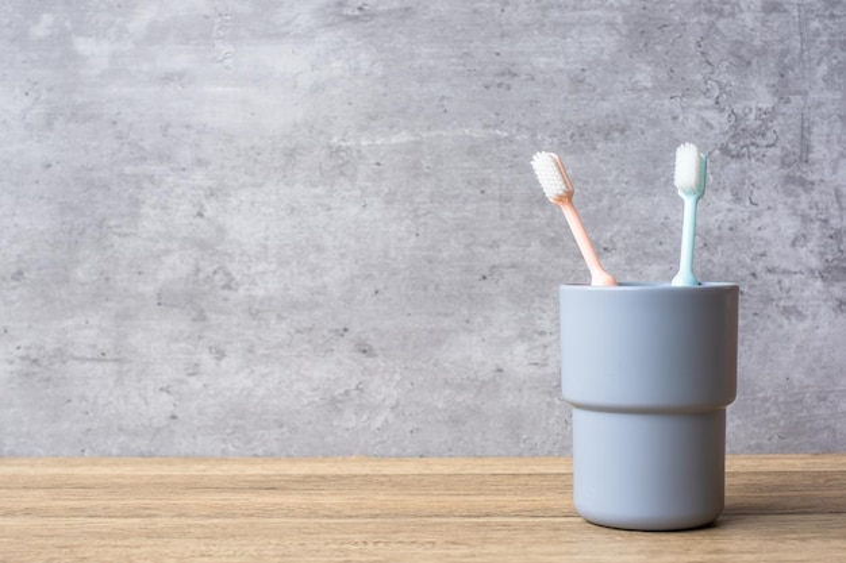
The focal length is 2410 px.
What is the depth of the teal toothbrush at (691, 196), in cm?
112.2
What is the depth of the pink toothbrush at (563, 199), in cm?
112.1
